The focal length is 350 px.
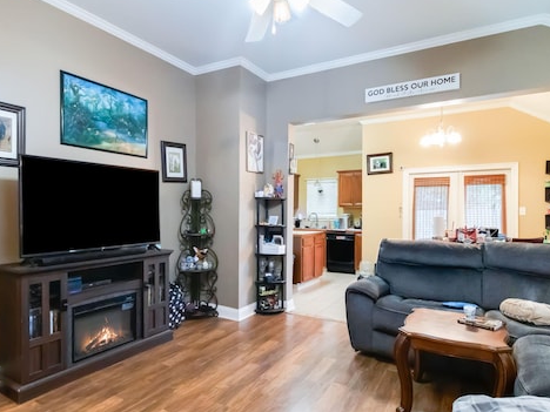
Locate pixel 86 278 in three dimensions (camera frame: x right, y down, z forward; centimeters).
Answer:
(-164, 63, 290)

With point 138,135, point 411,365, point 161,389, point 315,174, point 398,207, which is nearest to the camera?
point 161,389

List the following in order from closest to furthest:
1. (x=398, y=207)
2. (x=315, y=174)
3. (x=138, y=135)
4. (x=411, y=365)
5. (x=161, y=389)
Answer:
(x=161, y=389) < (x=411, y=365) < (x=138, y=135) < (x=398, y=207) < (x=315, y=174)

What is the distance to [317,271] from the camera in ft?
20.9

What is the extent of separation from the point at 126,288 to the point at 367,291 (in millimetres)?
2099

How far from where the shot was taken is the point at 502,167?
237 inches

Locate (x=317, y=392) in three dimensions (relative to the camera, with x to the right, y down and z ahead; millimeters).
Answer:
(297, 1320, 2435)

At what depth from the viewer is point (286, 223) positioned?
14.7 feet

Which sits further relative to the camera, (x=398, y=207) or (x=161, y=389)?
(x=398, y=207)

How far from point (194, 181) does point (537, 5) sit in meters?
3.60

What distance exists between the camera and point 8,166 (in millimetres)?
2535

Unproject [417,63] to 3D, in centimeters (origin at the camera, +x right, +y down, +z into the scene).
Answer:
(149, -149, 381)

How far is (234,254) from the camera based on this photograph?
13.5 feet

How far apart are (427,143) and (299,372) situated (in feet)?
14.4

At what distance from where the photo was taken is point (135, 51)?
11.9ft

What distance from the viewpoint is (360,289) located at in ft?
10.1

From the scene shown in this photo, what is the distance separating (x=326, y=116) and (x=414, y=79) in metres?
1.01

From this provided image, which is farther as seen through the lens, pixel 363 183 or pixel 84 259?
pixel 363 183

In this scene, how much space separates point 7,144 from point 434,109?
614cm

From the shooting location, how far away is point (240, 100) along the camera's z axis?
4.12 m

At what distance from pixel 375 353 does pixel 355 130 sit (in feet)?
18.0

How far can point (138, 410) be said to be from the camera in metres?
2.15

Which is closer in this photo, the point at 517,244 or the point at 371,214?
the point at 517,244
